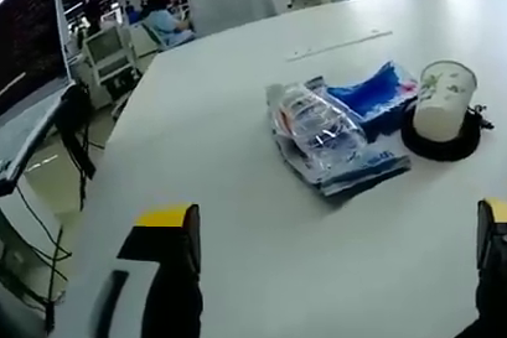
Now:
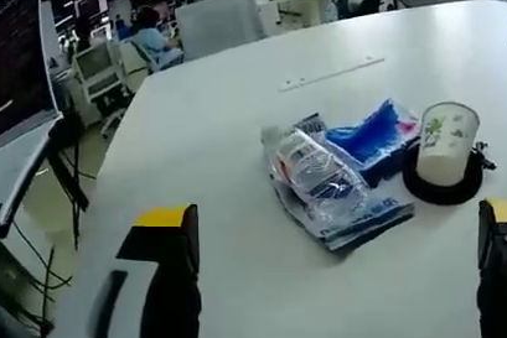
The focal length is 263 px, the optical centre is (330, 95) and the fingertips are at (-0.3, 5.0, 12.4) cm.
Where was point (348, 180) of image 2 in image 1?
[346, 129]
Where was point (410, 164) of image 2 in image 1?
[408, 120]
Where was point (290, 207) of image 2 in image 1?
[290, 157]
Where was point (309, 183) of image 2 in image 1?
[309, 133]
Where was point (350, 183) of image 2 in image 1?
[346, 131]
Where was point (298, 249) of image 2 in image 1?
[295, 197]
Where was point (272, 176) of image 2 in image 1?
[274, 131]
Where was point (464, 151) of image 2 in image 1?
[459, 106]
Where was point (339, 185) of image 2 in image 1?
[336, 132]
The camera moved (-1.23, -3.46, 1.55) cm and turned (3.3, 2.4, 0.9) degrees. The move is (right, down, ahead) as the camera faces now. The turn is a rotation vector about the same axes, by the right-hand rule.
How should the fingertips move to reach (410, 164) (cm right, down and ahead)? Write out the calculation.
In image 1: (408, 120)
Lens distortion: too large to triangulate
Estimated depth ≈ 31.0 cm
Right of the camera ≈ 10.1 cm
Down from the camera ≈ 8.5 cm
From the fingertips = (right, down, depth) − fingertips = (10.1, 8.5, 31.0) − (-0.3, 5.0, 12.4) = (10.4, 3.5, 18.6) cm
Is that point where the fingertips would close? no
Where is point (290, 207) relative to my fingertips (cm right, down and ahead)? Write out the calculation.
In image 1: (290, 157)
Lens distortion: too large to triangulate
Estimated depth ≈ 27.3 cm
Right of the camera ≈ -4.4 cm
Down from the camera ≈ 12.5 cm
From the fingertips = (right, down, depth) − fingertips = (-4.4, 12.5, 27.3) − (-0.3, 5.0, 12.4) = (-4.1, 7.5, 14.9) cm
Is that point where the fingertips would close? no
